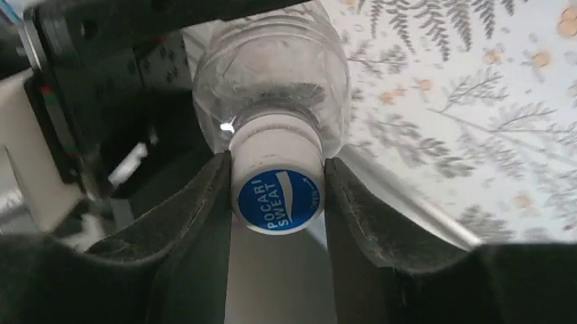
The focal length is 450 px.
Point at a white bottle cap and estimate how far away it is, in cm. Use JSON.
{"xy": [277, 150], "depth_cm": 13.3}
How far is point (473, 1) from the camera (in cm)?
30.6
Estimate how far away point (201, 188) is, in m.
0.109
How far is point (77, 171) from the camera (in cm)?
18.6
